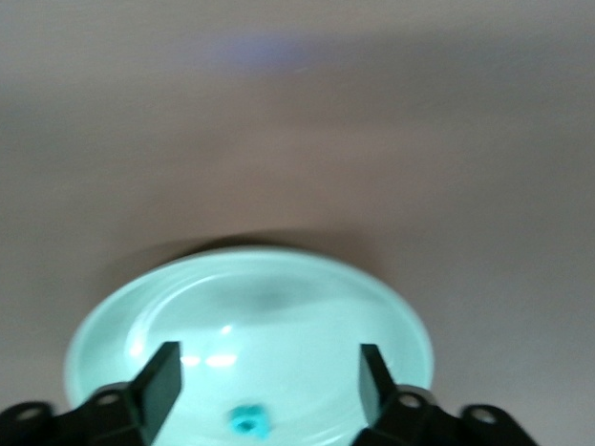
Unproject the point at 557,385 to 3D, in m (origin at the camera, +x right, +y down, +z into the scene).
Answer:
(0.186, 0.117, 0.263)

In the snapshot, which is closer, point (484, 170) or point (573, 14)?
point (573, 14)

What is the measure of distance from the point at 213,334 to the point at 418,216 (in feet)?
0.429

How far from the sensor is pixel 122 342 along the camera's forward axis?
0.202 meters

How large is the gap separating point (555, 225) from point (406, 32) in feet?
0.430

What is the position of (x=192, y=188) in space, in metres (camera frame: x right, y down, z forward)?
(-0.049, -0.016, 0.172)

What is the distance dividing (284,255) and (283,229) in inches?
0.82

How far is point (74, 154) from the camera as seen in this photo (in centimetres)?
16.1

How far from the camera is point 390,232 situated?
191 mm

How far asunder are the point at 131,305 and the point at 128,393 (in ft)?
0.262

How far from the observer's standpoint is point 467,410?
104mm

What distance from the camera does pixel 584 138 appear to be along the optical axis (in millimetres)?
171

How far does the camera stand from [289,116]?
0.519 feet

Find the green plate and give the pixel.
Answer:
[400, 326]

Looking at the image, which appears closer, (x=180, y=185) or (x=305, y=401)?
(x=180, y=185)

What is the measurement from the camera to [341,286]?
0.196 meters

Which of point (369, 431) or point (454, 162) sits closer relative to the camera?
point (369, 431)

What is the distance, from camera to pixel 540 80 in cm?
15.7
